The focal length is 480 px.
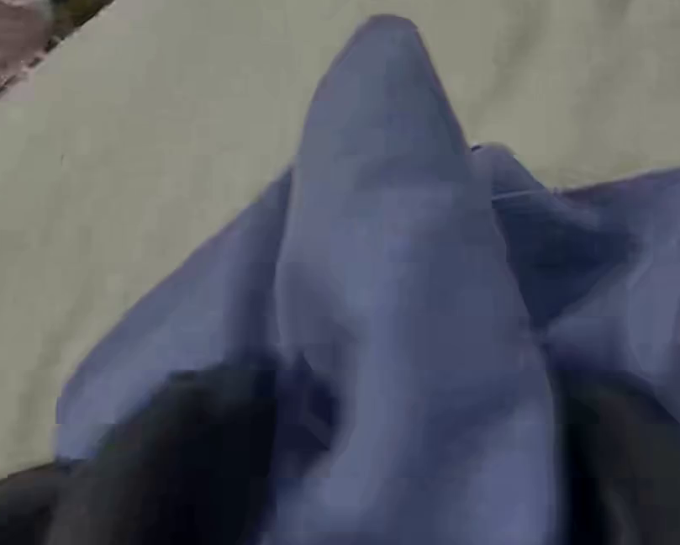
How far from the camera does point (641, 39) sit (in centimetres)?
18.7

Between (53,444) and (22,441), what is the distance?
34 millimetres

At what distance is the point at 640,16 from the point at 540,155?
11.0 centimetres

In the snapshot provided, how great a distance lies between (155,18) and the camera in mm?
534

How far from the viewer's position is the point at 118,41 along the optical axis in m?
0.557

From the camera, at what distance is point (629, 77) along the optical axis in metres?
0.181

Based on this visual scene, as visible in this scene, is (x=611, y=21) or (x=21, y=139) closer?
(x=611, y=21)

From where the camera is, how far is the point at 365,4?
1.032 ft

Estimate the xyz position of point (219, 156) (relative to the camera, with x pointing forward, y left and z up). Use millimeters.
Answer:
(289, 76, 70)

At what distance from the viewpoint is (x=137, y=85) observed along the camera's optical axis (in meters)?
0.427

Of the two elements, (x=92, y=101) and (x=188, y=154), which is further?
(x=92, y=101)

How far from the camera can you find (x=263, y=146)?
27.3cm

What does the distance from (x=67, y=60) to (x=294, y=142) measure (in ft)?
2.066

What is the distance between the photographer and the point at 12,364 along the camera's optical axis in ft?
0.922

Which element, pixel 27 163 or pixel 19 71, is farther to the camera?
pixel 19 71

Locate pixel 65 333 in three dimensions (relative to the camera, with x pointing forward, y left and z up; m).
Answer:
(0.270, 0.169, -0.045)

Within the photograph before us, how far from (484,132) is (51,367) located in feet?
0.910
